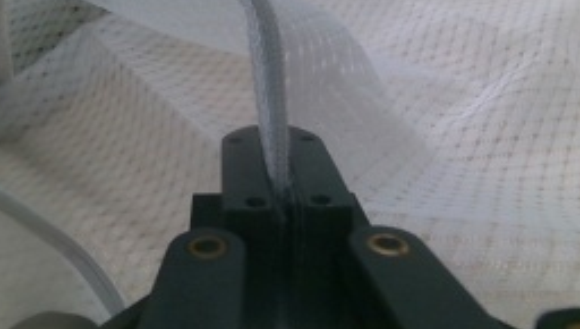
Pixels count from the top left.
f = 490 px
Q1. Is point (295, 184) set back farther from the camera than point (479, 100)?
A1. no

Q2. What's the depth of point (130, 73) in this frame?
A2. 21.3 centimeters

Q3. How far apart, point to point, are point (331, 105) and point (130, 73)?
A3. 9.1 centimeters

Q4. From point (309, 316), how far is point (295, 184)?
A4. 2.2 centimeters

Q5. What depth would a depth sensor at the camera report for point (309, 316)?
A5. 8.4 centimeters

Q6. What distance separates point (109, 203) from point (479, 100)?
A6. 15.6 centimeters

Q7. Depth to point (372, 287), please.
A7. 6.7 centimeters

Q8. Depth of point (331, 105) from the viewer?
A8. 19.7 centimeters

